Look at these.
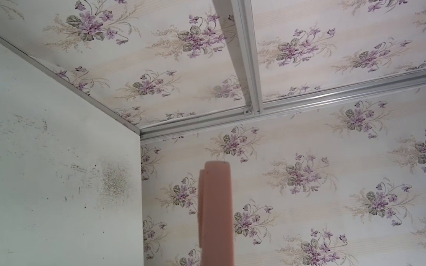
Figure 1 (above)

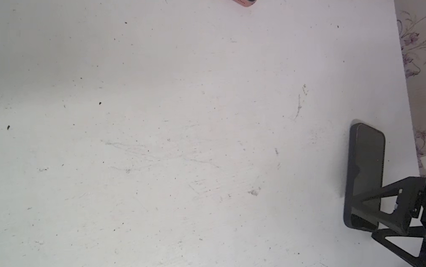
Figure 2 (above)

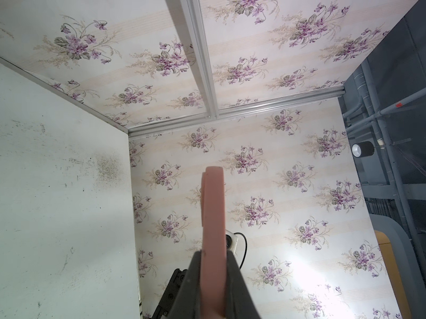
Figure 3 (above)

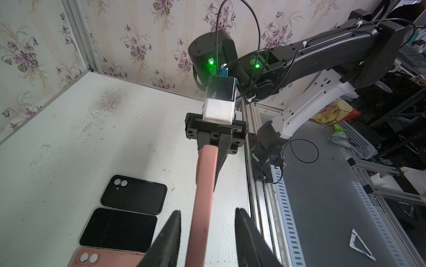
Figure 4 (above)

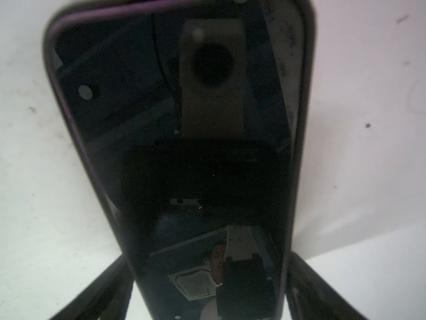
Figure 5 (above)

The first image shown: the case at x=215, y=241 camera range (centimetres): 8.1
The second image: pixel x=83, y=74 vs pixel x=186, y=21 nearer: pixel x=83, y=74
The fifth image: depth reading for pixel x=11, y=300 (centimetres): 11.0
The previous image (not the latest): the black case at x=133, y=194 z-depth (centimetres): 39.9
